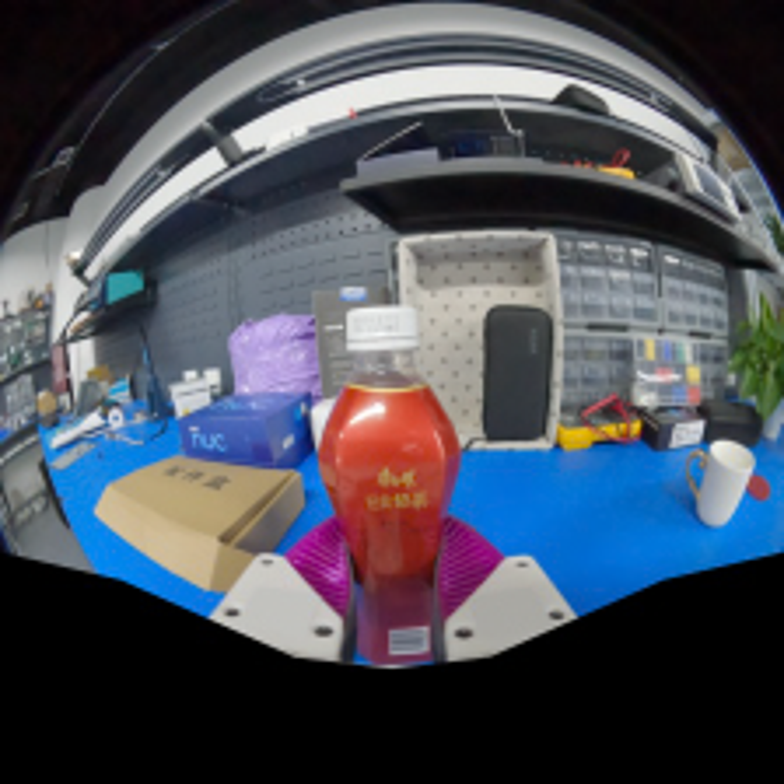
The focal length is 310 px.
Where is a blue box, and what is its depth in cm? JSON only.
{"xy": [264, 428], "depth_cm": 39.2}
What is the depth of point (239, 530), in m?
0.23
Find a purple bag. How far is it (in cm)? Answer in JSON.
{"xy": [274, 351], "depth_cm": 56.9}
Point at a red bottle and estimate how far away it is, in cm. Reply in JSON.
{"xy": [386, 453], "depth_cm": 8.7}
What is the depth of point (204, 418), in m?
0.41
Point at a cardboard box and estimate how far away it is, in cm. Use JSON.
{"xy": [201, 519], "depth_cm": 22.2}
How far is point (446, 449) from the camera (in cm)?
9.2
